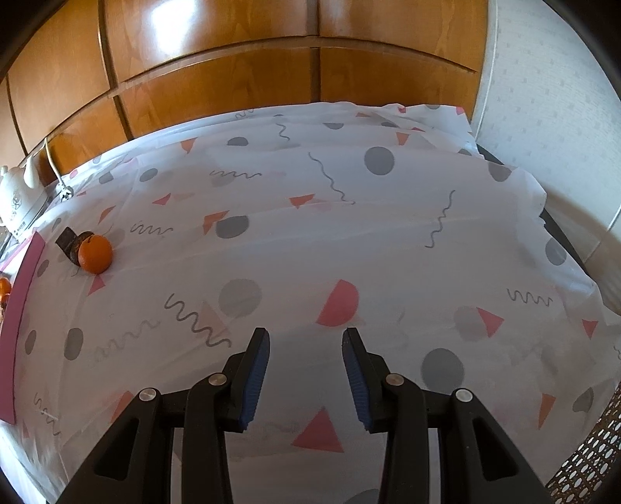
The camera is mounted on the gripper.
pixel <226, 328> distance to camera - 143 mm
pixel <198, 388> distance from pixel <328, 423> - 73 mm
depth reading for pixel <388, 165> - 212 mm
